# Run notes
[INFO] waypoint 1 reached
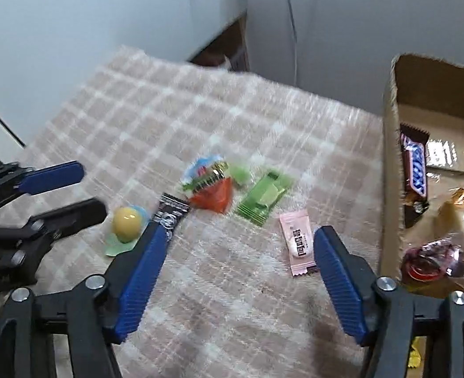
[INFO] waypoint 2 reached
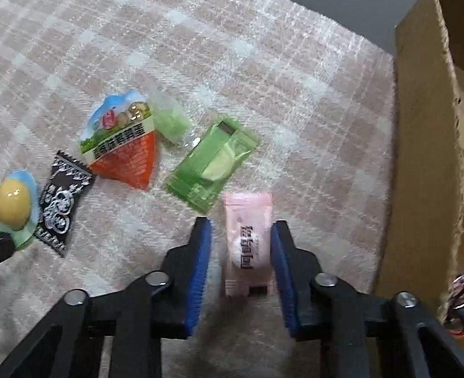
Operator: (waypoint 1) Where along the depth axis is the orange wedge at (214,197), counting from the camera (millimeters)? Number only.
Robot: 206
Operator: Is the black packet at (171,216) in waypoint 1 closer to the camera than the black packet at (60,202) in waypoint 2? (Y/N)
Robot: N
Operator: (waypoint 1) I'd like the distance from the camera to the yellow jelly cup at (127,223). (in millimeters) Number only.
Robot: 202
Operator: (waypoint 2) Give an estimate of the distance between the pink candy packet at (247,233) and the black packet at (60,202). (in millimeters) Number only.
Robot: 91
